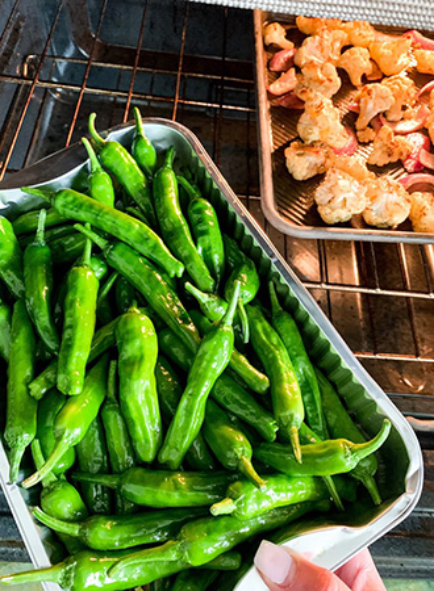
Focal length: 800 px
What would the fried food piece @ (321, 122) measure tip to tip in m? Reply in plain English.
close to 0.047 meters

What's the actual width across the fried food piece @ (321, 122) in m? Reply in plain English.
Something like 0.033 meters.

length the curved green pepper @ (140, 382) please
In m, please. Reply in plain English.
Roughly 0.078 meters.

